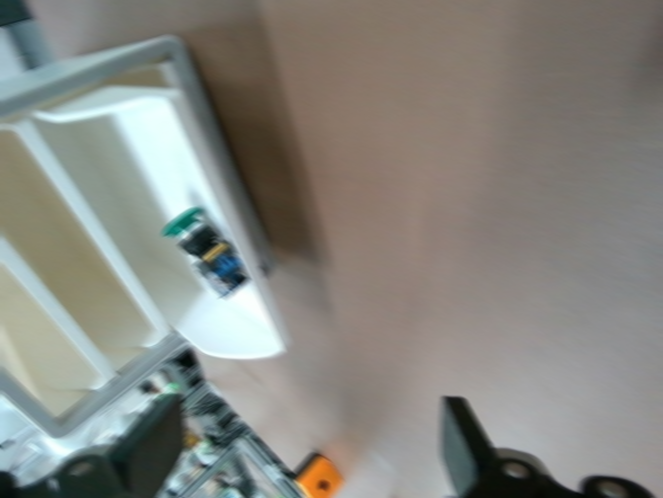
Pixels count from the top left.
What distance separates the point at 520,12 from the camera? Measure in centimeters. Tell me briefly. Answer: Looks like 19.5 centimetres.
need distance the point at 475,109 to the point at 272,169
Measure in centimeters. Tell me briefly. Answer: Approximately 23.2 centimetres.
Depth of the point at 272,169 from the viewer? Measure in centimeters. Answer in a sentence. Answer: It's 42.6 centimetres away.
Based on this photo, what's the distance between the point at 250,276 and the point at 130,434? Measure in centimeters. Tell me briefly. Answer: About 28.7 centimetres, straight-line.
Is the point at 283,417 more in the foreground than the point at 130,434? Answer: No
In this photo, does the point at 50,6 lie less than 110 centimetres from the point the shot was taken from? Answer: Yes
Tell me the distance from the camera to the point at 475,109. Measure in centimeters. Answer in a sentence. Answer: That's 23.7 centimetres.
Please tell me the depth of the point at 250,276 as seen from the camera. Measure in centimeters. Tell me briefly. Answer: Estimated at 40.7 centimetres.
